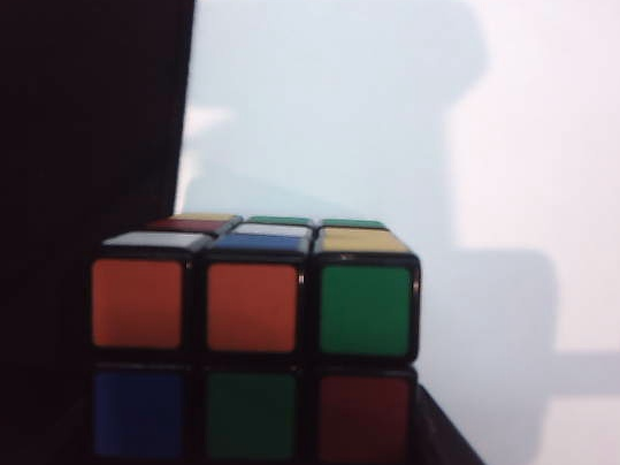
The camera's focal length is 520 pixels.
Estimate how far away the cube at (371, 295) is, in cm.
8.9
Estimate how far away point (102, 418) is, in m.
0.09
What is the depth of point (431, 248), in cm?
14.7
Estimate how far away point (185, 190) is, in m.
0.14
